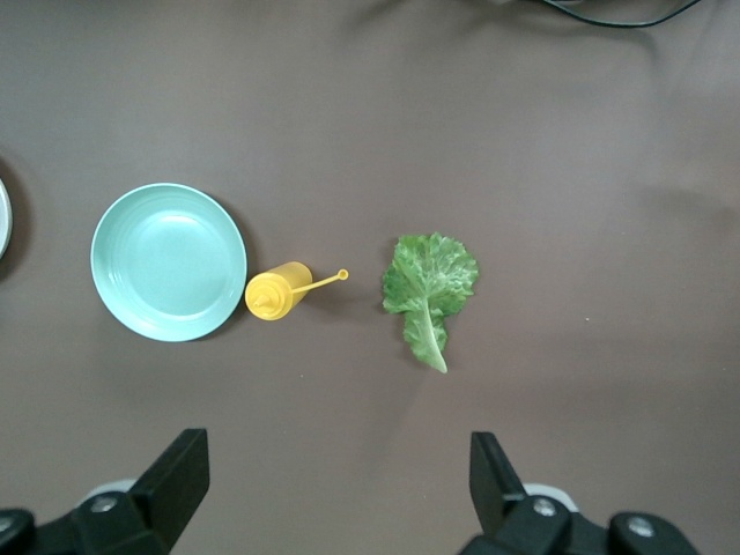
If this image were shown on a transparent display and viewed from its front, is the lettuce to the right or left of the bottle @ (279, 293)?
=> Right
If the robot visits the lettuce first and then the bottle @ (279, 293), which way does it travel between them, right or left?
=> Left
